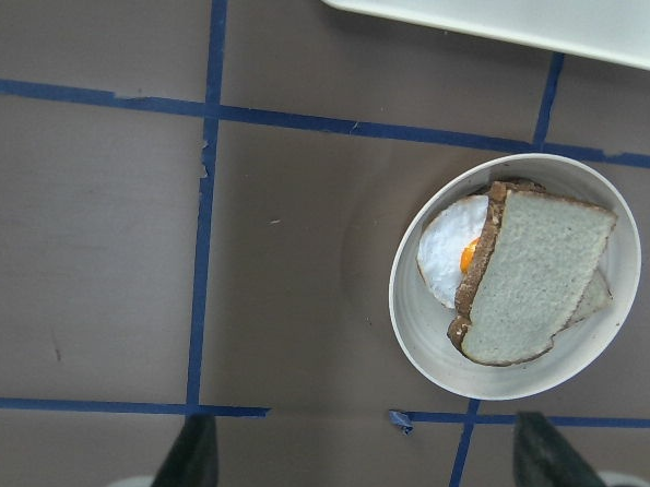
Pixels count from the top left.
Moving straight along its axis, the tool tip reaches the level of the plate at pixel <422, 320> after 19.8 centimetres.
The horizontal offset in the image from the tool tip to the plate at pixel <422, 320> is 5.9 centimetres right.
